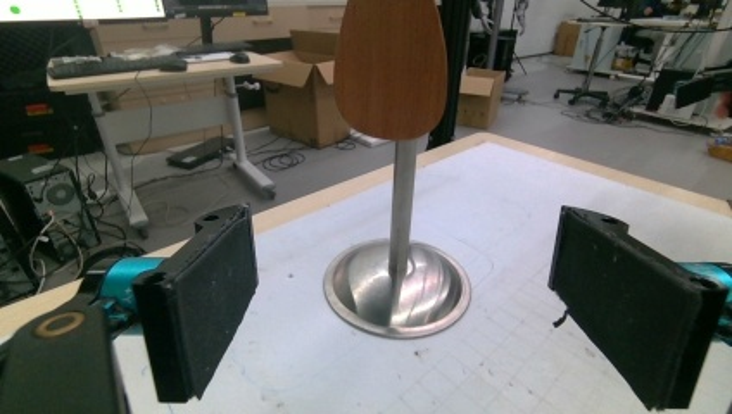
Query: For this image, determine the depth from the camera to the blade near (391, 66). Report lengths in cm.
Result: Somewhere near 23 cm.
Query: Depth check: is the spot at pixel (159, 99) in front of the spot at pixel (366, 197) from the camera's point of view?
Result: No.
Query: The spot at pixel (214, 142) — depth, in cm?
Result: It's about 243 cm away.
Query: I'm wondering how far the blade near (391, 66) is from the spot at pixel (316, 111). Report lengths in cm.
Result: Approximately 222 cm.
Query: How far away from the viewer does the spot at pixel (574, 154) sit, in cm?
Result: It's about 249 cm away.
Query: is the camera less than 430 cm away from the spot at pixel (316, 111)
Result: Yes.
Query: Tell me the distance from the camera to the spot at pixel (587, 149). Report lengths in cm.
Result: About 257 cm.
